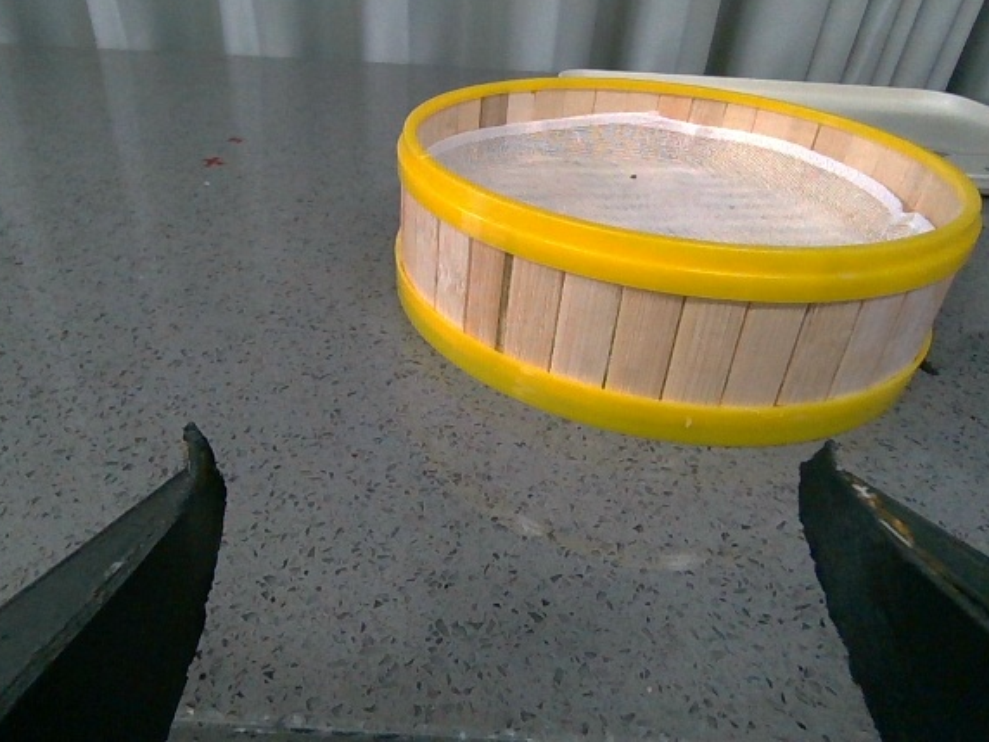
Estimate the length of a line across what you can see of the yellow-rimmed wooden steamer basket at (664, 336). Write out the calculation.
Actual span ≈ 18.0 cm
Edge pixels: (402, 220), (940, 303)
Span in the image = √((940 − 402)² + (303 − 220)²) = 544 px
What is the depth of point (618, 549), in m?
0.181
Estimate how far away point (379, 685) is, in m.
0.146
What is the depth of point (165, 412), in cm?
22.1
